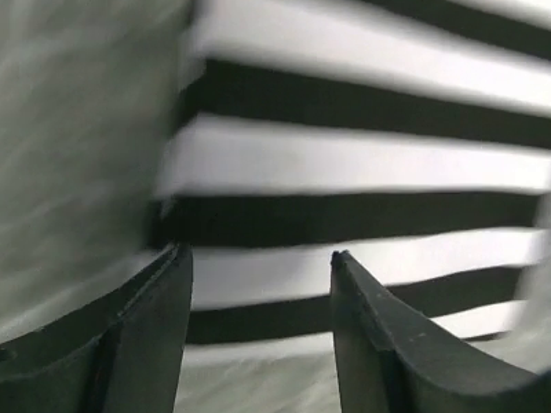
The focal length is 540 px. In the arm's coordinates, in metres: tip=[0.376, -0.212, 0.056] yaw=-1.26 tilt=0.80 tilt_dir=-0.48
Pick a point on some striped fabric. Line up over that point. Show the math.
Striped fabric: pixel (398, 15)
Spot straight below the gripper: (216, 231)
Offset right in the image ~ 0.080 m
Offset up in the image ~ 0.063 m
Image right, in the arm's axes = (cos(yaw), sin(yaw)) = (cos(-1.26), sin(-1.26)) = (0.306, -0.952)
Image up, in the arm's axes = (-sin(yaw), cos(yaw)) = (0.952, 0.306)
Move = offset right * image right + offset up * image up = 0.080 * (0.306, -0.952) + 0.063 * (0.952, 0.306) = (0.084, -0.057) m
Target = tip + move = (0.376, -0.212) + (0.084, -0.057) = (0.460, -0.269) m
Distance to move = sqrt(0.084**2 + (-0.057)**2) = 0.102 m
Already lined up (within 0.02 m)? 0.102 >= 0.02, so no
